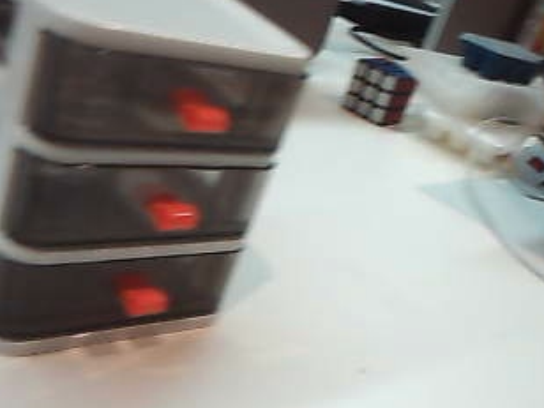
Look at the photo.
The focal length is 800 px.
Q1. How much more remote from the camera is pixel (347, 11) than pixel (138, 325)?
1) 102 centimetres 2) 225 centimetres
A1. 1) 102 centimetres

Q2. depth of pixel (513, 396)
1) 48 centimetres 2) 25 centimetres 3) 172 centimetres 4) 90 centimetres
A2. 1) 48 centimetres

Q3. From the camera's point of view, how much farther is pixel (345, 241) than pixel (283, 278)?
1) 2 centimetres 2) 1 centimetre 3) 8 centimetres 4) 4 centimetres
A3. 3) 8 centimetres

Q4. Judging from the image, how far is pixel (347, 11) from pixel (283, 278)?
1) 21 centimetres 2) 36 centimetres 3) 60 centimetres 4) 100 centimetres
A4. 4) 100 centimetres

